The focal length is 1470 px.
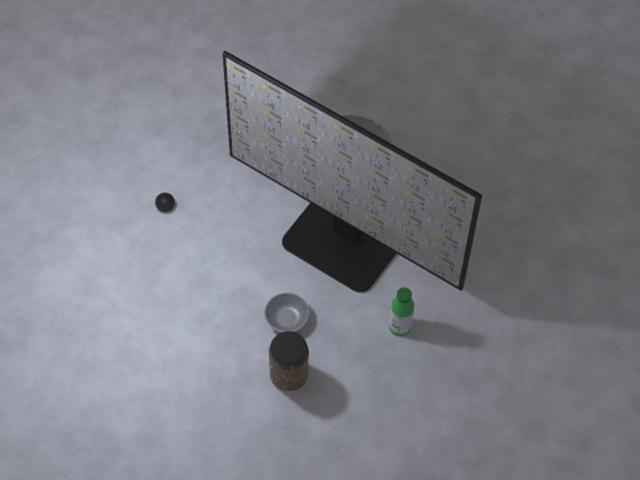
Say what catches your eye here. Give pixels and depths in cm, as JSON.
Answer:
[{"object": "bottle", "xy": [401, 313], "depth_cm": 292.3}, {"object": "bowl", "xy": [286, 312], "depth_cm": 303.1}]

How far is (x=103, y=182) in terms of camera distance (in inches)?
125.61

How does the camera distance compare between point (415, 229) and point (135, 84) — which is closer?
point (415, 229)

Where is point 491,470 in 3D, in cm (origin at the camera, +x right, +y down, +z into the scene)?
(33.5, 45.0, 286.5)

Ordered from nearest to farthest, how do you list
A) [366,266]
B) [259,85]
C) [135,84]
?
[259,85] → [366,266] → [135,84]

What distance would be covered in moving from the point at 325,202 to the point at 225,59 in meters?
0.39

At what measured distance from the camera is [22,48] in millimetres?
3372

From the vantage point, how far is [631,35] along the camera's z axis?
3.41 m

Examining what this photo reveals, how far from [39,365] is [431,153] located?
96.6 cm

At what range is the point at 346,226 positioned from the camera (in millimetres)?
3069

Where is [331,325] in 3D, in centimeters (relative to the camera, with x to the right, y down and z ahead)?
(2.4, 17.6, 302.1)

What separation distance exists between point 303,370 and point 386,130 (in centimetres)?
65.6

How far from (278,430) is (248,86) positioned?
2.228ft

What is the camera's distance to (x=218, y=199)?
3172 mm

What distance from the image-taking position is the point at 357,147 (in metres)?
2.78

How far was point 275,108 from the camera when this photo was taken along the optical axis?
2853mm

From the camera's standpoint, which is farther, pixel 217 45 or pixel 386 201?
pixel 217 45

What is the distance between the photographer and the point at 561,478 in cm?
285.8
